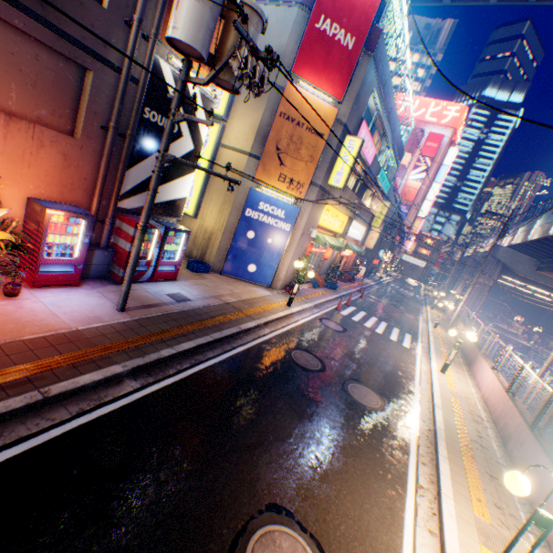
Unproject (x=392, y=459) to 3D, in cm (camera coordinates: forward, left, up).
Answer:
(651, -264, -415)

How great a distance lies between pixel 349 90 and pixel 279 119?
3664mm

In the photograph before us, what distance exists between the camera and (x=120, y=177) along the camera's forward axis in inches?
335

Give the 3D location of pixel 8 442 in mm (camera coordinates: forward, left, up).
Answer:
(3983, 3639, -2255)

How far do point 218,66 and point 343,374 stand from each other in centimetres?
906

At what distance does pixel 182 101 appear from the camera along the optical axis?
6.74m

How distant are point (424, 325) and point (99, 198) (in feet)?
76.0

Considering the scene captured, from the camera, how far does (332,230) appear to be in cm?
1958

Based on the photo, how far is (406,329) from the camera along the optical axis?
1921 cm

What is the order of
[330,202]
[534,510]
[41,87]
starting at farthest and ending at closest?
[330,202], [41,87], [534,510]

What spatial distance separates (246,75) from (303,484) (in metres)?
7.53

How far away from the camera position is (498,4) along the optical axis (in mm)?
22744

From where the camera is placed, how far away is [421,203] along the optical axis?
5687 cm

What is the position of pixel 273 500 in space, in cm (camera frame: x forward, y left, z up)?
(456, 5, -354)

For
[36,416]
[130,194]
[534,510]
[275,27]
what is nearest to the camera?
[534,510]

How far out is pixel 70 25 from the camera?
6.55 m

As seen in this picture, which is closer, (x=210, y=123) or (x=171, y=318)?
(x=210, y=123)

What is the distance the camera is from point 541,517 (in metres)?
3.66

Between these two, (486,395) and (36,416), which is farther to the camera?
(486,395)

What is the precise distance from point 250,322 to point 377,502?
20.6 feet

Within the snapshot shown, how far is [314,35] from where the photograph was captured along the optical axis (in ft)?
40.2

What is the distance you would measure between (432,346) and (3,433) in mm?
18088

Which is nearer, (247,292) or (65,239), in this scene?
(65,239)
